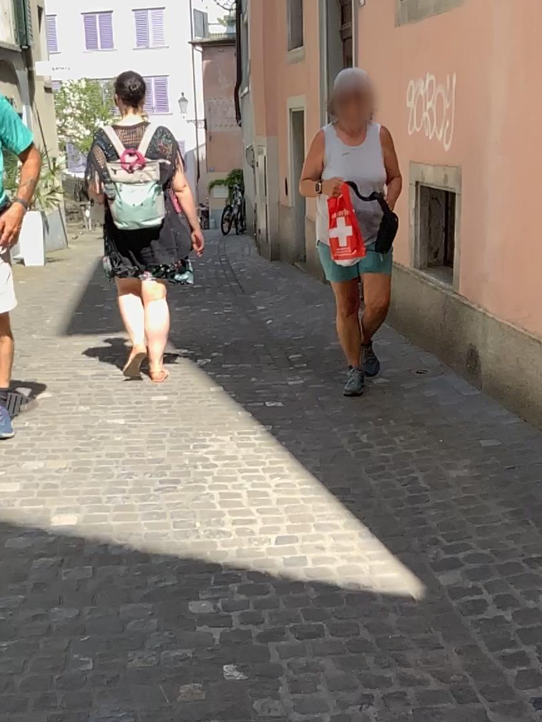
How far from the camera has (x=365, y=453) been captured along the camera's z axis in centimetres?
450

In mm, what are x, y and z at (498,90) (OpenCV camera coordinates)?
(1016, -1204, 4846)

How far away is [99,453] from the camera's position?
4.54 m

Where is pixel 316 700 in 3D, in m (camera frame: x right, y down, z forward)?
(0.11, 0.84, 2.56)

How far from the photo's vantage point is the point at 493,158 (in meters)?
4.90

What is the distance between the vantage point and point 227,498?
401cm

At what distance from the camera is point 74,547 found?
3526mm

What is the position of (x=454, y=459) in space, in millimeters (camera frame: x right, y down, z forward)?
(757, 406, 4342)

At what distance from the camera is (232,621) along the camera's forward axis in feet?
9.79

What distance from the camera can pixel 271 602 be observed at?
3120mm

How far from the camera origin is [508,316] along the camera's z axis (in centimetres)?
475

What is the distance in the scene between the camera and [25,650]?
279 centimetres
